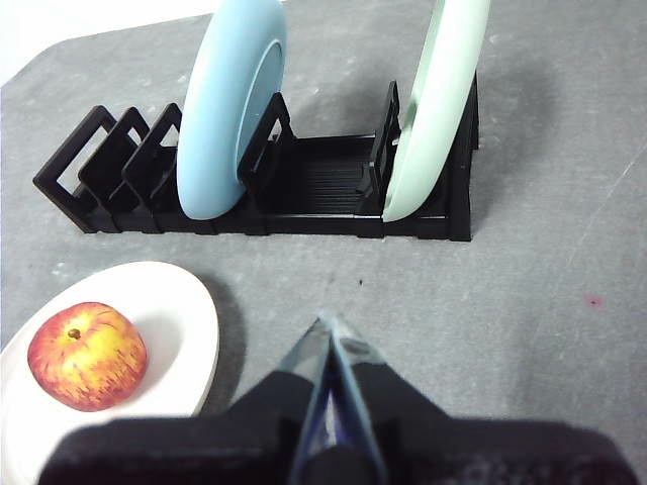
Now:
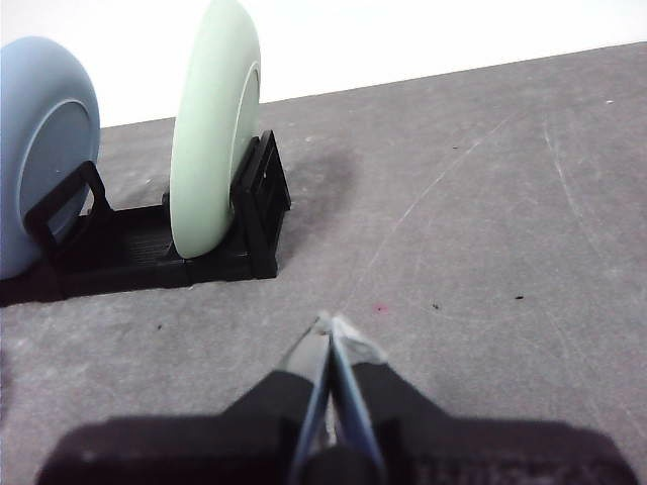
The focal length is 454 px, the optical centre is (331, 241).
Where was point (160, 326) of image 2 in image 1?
[361, 282]
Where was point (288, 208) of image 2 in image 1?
[477, 147]
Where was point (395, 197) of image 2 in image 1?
[611, 145]
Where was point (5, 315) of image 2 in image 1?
[219, 245]
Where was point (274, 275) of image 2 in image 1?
[468, 238]
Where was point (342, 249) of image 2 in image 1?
[545, 213]
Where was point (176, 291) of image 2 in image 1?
[369, 242]
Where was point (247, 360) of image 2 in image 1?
[452, 337]
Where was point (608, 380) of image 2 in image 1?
out of view
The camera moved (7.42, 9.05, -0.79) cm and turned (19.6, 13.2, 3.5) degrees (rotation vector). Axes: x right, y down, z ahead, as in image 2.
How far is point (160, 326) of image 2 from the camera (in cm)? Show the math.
Match in image 1: (361, 282)
Lens distortion: small
With the camera's turn undone = (361, 282) rotated by (-19.6, -13.2, -3.5) degrees = (260, 454)
Shift in y = 454 - 326 = 128 px
Pixels from centre = 454 - 241 = 213 px
Depth = (focal length * move down - pixels from centre * move ahead) / shift = (454 * 9.05 - 213 * (-0.79)) / 128 = (4108.7 - (-168.27)) / 128 = 4276.97 / 128 = 33.4 cm
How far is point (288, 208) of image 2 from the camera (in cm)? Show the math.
Match in image 1: (477, 147)
Lens distortion: small
With the camera's turn undone = (477, 147) rotated by (-19.6, -13.2, -3.5) degrees = (365, 300)
Shift in y = 300 - 208 = 92 px
Pixels from centre = 300 - 241 = 59 px
Depth = (focal length * move down - pixels from centre * move ahead) / shift = (454 * 9.05 - 59 * (-0.79)) / 92 = (4108.7 - (-46.61)) / 92 = 4155.31 / 92 = 45.2 cm
